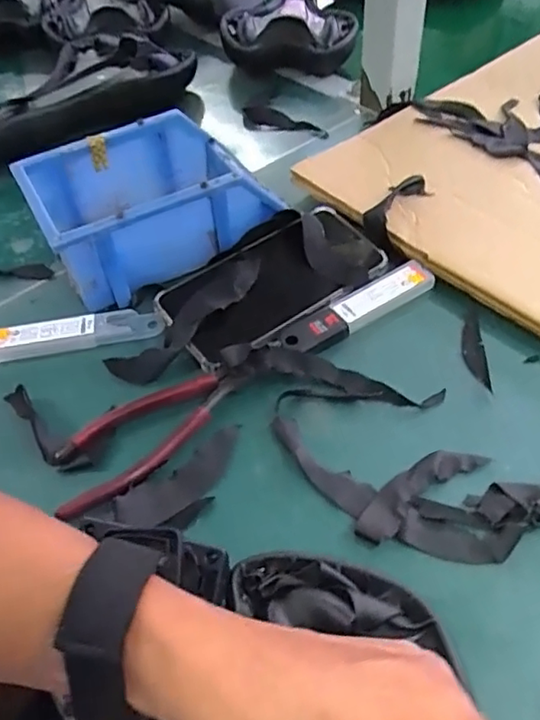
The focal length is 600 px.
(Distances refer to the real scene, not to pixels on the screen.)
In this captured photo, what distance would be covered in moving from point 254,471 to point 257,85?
1.728ft

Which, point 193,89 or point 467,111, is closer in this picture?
point 467,111

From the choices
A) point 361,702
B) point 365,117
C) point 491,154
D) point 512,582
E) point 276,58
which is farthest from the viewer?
point 276,58

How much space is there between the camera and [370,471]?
0.357 metres

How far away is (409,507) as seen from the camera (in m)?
0.337

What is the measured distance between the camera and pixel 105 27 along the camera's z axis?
0.710 metres

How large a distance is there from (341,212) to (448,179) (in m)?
0.102

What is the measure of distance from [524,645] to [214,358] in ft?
0.797

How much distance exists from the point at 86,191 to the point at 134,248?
0.102 metres

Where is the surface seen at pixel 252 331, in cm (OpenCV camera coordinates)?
(-1.2, -2.0, 41.3)

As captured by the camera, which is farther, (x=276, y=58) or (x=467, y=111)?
(x=276, y=58)

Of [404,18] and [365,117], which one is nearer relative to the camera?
[404,18]

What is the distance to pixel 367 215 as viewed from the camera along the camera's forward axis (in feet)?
1.582

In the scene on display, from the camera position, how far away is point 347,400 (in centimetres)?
39.2

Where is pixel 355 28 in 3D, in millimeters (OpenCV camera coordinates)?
(97, -374, 680)

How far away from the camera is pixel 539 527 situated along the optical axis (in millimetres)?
325

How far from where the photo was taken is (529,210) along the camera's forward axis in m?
0.481

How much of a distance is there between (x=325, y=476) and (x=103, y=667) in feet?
0.601

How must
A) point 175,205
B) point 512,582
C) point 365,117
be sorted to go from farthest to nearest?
point 365,117, point 175,205, point 512,582

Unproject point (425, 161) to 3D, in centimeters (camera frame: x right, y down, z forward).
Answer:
(13.5, -17.2, 52.4)

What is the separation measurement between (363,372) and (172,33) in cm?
55.4

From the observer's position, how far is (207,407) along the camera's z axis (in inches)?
15.11

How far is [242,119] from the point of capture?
623 millimetres
